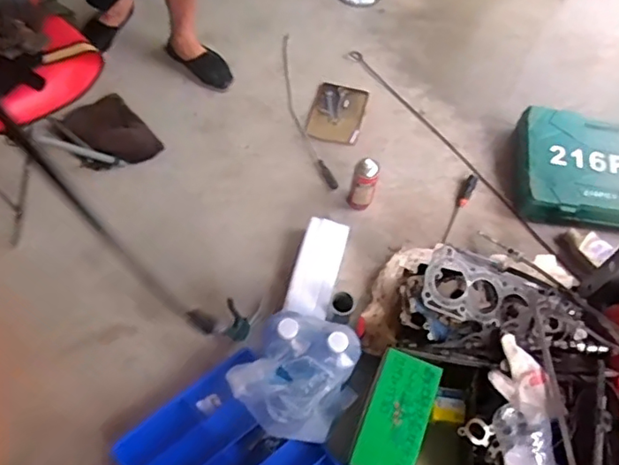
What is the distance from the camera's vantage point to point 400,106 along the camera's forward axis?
166.2 centimetres

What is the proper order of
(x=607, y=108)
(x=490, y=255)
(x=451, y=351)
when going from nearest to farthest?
(x=451, y=351)
(x=490, y=255)
(x=607, y=108)

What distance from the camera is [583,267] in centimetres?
141.2

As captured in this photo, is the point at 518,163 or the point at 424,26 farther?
the point at 424,26

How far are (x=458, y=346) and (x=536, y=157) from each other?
1.950 feet

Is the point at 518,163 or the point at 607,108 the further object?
the point at 607,108

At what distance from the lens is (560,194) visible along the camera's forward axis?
57.26 inches

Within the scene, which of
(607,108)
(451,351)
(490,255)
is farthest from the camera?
(607,108)

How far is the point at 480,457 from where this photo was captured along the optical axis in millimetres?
1101

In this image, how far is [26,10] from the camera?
3.614ft

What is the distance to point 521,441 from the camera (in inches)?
40.72

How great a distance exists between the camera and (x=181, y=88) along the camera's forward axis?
5.505 ft

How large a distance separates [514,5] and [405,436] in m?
1.458

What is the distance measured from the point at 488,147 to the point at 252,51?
0.790 m

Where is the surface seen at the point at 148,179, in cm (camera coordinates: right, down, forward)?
(-42.2, -13.8, 147.8)

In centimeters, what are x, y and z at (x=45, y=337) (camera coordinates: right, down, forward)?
(-61.8, 24.5, 131.7)

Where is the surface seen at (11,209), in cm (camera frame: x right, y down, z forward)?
(-72.2, -5.7, 136.1)

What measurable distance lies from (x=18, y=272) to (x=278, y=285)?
0.626m

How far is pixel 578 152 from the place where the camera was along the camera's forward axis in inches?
58.62

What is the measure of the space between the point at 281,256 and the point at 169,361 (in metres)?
0.366

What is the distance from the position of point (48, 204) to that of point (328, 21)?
1.020m

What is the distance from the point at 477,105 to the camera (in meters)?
1.694

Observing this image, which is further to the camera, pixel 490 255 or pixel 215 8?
pixel 215 8
